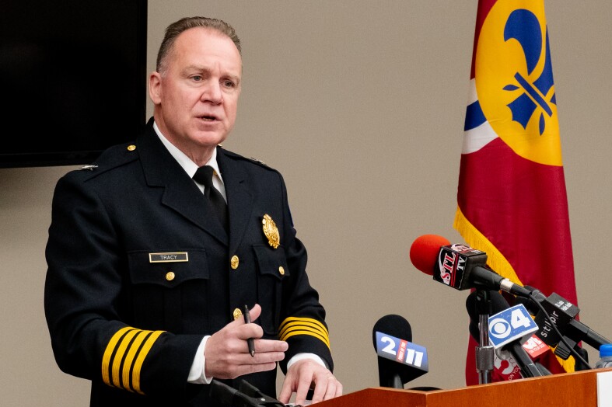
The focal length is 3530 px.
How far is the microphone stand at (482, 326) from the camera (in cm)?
553.2
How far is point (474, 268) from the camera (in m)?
5.63
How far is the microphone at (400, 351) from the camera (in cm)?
551.5
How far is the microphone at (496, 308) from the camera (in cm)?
552.8
